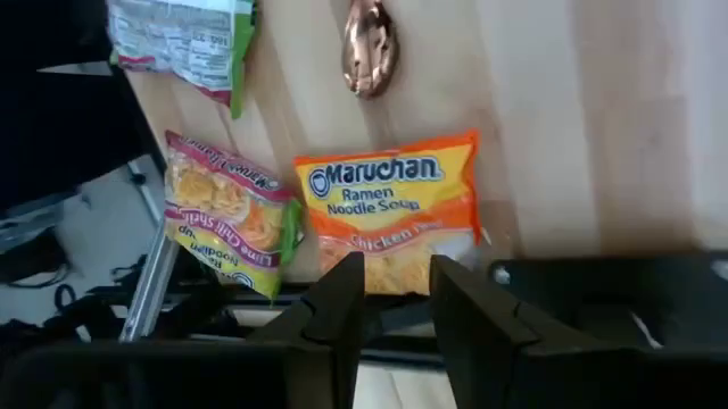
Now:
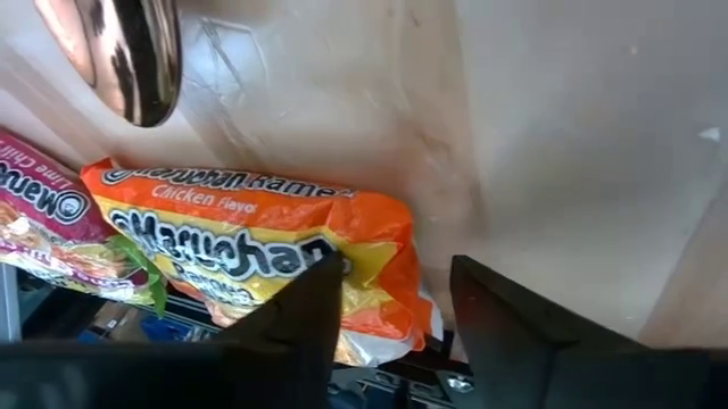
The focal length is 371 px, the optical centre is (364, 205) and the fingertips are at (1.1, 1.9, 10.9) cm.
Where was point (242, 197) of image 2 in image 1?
[392, 149]
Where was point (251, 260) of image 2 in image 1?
[396, 169]
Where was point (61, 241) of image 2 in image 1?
[264, 201]
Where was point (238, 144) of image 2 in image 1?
[388, 132]
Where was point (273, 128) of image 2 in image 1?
[409, 118]
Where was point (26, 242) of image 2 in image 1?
[232, 211]
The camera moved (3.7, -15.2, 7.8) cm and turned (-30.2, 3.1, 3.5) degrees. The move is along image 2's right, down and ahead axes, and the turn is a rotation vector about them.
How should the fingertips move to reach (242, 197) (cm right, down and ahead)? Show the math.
Same point in image 1: (392, 149)
Lens distortion: small
With the camera's turn undone = (392, 149) rotated by (30.2, -3.1, -3.5) degrees = (365, -94)
Parallax in y = -94 - 197 = -291 px
Pixels from centre = -94 - 205 = -299 px
Depth = (focal length · move down - pixels from centre · move ahead) / parallax = (371 · (-15.2) - (-299) · 7.8) / (-291) = (-5639.2 - (-2332.2)) / (-291) = -3307 / (-291) = 11.4 cm
Right of the camera = (x - centre x) · depth / focal length = (242 - 364) · 11.4 / 371 = -3.7 cm
Down from the camera = (y - centre y) · depth / focal length = (197 - 205) · 11.4 / 371 = -0.2 cm
Offset = (right, down, depth) - fingertips = (-3.7, -0.2, 11.4) - (1.1, 1.9, 10.9) = (-4.8, -2.1, 0.5) cm
Between the fingers? no
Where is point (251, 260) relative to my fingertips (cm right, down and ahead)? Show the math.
Same point in image 1: (396, 169)
Lens distortion: small
With the camera's turn undone = (396, 169) rotated by (30.2, -3.1, -3.5) degrees = (371, -63)
Parallax in y = -63 - 260 = -323 px
Pixels from centre = -63 - 205 = -268 px
Depth = (focal length · move down - pixels from centre · move ahead) / parallax = (371 · (-15.2) - (-268) · 7.8) / (-323) = (-5639.2 - (-2090.4)) / (-323) = -3548.8 / (-323) = 11.0 cm
Right of the camera = (x - centre x) · depth / focal length = (251 - 364) · 11.0 / 371 = -3.4 cm
Down from the camera = (y - centre y) · depth / focal length = (260 - 205) · 11.0 / 371 = 1.6 cm
Offset = (right, down, depth) - fingertips = (-3.4, 1.6, 11.0) - (1.1, 1.9, 10.9) = (-4.5, -0.3, 0.1) cm
Between the fingers? maybe
